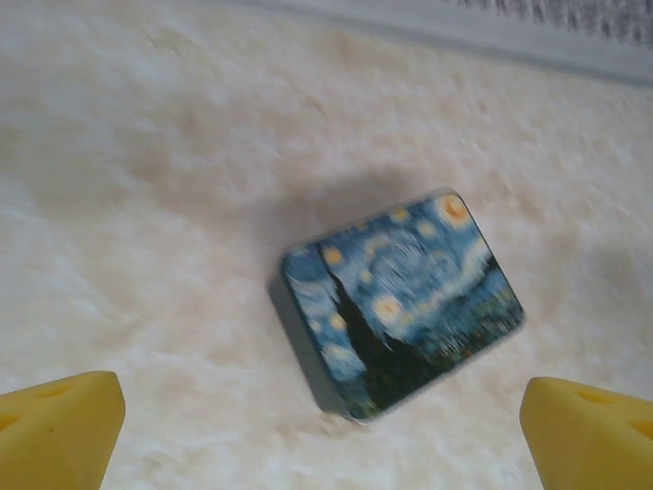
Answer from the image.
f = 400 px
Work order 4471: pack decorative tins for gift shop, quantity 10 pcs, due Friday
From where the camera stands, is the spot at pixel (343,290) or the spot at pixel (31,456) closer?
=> the spot at pixel (31,456)
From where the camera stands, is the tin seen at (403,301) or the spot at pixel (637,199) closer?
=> the tin seen at (403,301)
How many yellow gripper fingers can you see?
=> You can see two yellow fingers.
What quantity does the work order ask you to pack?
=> 10 pcs
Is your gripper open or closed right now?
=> Open
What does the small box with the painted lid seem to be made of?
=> Metal, by the look of it
